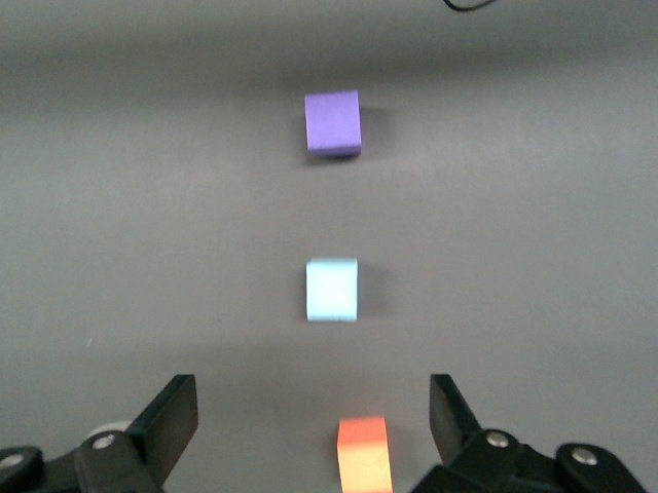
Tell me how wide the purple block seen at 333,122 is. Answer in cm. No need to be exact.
Close to 6 cm.
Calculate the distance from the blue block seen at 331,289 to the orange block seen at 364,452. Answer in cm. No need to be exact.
Somewhere around 20 cm.
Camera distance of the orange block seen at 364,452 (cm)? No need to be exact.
It's about 48 cm away.
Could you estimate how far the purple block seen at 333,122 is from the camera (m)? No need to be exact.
I'd estimate 0.46 m.
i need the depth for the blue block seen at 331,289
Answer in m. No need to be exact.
About 0.48 m from the camera.
